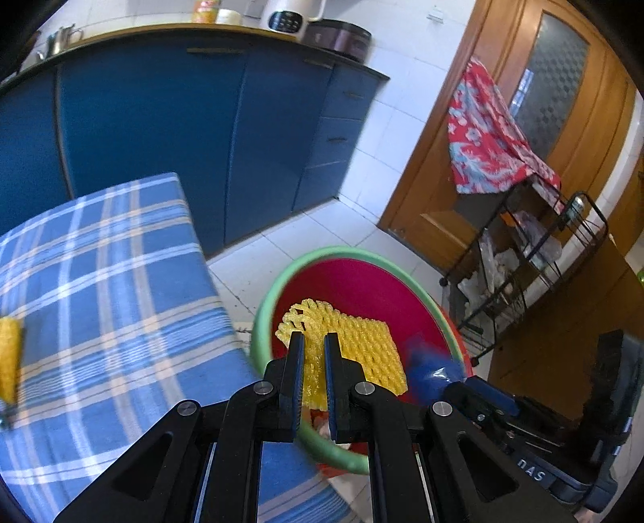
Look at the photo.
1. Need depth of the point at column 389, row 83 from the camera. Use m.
around 0.901 metres
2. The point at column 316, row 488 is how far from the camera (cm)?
around 11.3 centimetres
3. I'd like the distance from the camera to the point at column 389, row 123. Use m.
around 1.029 metres
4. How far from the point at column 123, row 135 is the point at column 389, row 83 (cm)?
around 113.5 centimetres
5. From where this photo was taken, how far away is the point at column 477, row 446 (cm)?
around 4.7 centimetres
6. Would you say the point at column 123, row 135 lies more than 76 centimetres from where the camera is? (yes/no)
no
